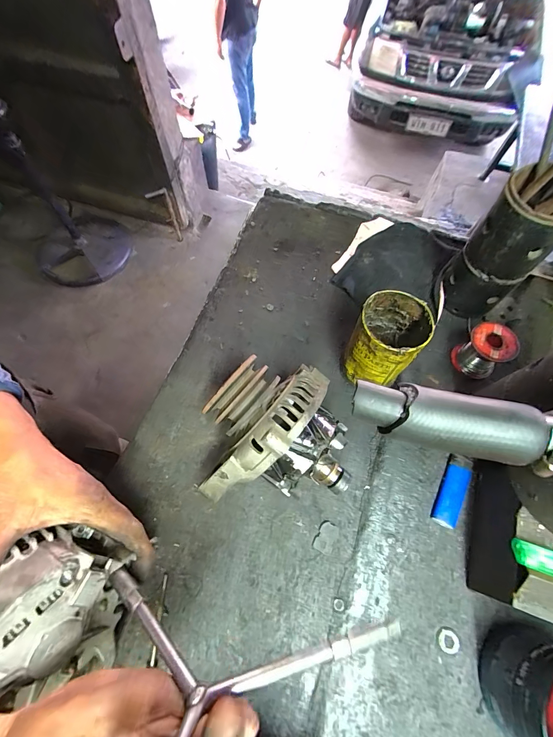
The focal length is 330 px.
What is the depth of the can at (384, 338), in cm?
38.2
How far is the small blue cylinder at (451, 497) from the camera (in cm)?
36.4
